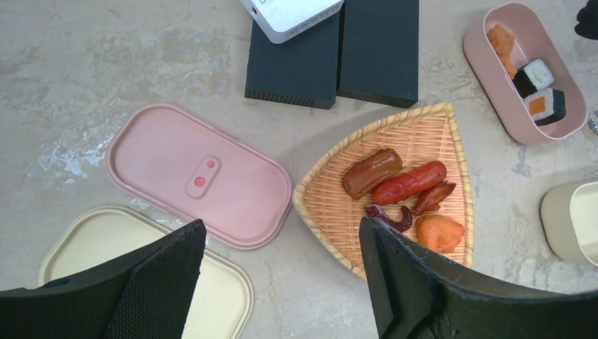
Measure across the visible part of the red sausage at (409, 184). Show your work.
Actual size ≈ 2.6 cm
Endpoints: (404, 173), (413, 194)
Size in pixels = √((413 − 404)² + (194 − 173)²) = 23 px
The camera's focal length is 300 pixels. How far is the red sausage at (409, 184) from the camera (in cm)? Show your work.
Depth = focal length × actual size / size in pixels = 300 × 2.6 / 23 = 33.9 cm
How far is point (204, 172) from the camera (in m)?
0.31
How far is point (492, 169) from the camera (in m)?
0.40
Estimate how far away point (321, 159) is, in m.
0.29
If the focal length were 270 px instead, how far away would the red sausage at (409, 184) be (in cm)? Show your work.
Depth = focal length × actual size / size in pixels = 270 × 2.6 / 23 = 30.5 cm
